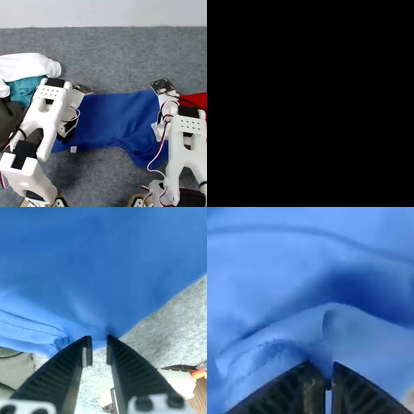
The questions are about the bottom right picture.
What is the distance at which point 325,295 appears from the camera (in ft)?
0.475

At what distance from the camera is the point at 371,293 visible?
143 millimetres

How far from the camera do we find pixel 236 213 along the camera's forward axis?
0.456ft

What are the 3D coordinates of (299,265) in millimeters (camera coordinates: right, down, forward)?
(-4, -15, 141)

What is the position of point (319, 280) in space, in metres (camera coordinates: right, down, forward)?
(0.003, -0.010, 0.142)

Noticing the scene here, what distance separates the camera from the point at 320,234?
0.137 metres

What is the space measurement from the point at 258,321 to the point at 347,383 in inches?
1.74

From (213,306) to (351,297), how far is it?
0.048 metres

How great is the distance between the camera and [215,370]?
159 mm

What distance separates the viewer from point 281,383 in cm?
11.9

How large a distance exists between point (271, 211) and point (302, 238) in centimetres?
1.3

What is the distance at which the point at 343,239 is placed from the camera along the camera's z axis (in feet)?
0.448

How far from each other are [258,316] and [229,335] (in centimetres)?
1.3

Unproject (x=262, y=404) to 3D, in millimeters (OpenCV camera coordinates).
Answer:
(-12, 24, 109)

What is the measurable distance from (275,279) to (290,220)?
0.021m

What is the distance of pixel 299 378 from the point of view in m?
0.123

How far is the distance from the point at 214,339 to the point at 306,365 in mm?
41

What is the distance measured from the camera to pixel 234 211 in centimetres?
13.9
